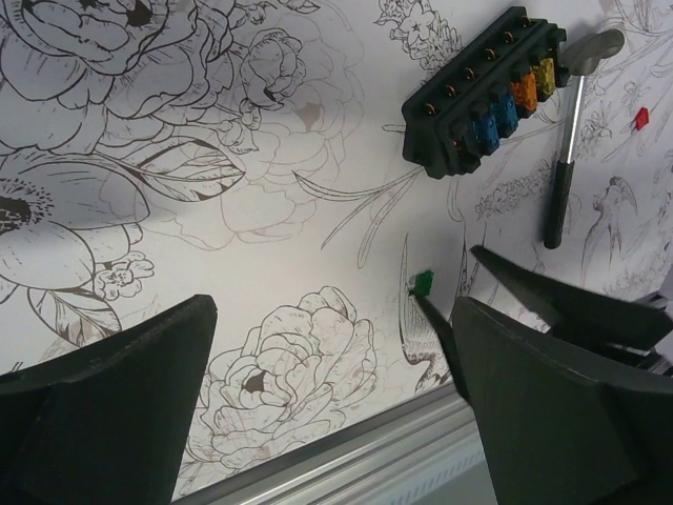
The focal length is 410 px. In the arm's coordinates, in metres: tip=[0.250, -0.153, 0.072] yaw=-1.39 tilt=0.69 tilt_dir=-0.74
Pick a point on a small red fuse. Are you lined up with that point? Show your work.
Small red fuse: pixel (644, 115)
Going straight down, the gripper lands at: (247, 236)
Offset right in the image: about 0.379 m
Offset up in the image: about 0.024 m
Image right, in the arm's axes = (cos(yaw), sin(yaw)) = (cos(-1.39), sin(-1.39)) = (0.180, -0.984)
Image up, in the arm's axes = (-sin(yaw), cos(yaw)) = (0.984, 0.180)
Move = offset right * image right + offset up * image up = 0.379 * (0.180, -0.984) + 0.024 * (0.984, 0.180) = (0.092, -0.369) m
Target = tip + move = (0.250, -0.153) + (0.092, -0.369) = (0.342, -0.522) m
Distance to move = sqrt(0.092^2 + (-0.369)^2) = 0.380 m
Lined up (within 0.02 m)? 0.380 >= 0.02, so no
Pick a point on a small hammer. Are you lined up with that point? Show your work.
Small hammer: pixel (583, 57)
Going straight down, the gripper lands at: (247, 236)
Offset right in the image: about 0.229 m
Offset up in the image: about 0.075 m
Image right, in the arm's axes = (cos(yaw), sin(yaw)) = (cos(-1.39), sin(-1.39)) = (0.180, -0.984)
Image up, in the arm's axes = (-sin(yaw), cos(yaw)) = (0.984, 0.180)
Move = offset right * image right + offset up * image up = 0.229 * (0.180, -0.984) + 0.075 * (0.984, 0.180) = (0.115, -0.212) m
Target = tip + move = (0.250, -0.153) + (0.115, -0.212) = (0.365, -0.365) m
Distance to move = sqrt(0.115^2 + (-0.212)^2) = 0.241 m
Lined up (within 0.02 m)? 0.241 >= 0.02, so no
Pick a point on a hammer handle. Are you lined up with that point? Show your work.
Hammer handle: pixel (564, 168)
Going straight down, the gripper lands at: (247, 236)
Offset right in the image: about 0.253 m
Offset up in the image: about -0.005 m (measured in the arm's xy plane; from this camera angle, the point appears above the landing spot)
Image right, in the arm's axes = (cos(yaw), sin(yaw)) = (cos(-1.39), sin(-1.39)) = (0.180, -0.984)
Image up, in the arm's axes = (-sin(yaw), cos(yaw)) = (0.984, 0.180)
Move = offset right * image right + offset up * image up = 0.253 * (0.180, -0.984) + (-0.005) * (0.984, 0.180) = (0.041, -0.250) m
Target = tip + move = (0.250, -0.153) + (0.041, -0.250) = (0.291, -0.403) m
Distance to move = sqrt(0.041^2 + (-0.250)^2) = 0.253 m
Lined up (within 0.02 m)? 0.253 >= 0.02, so no
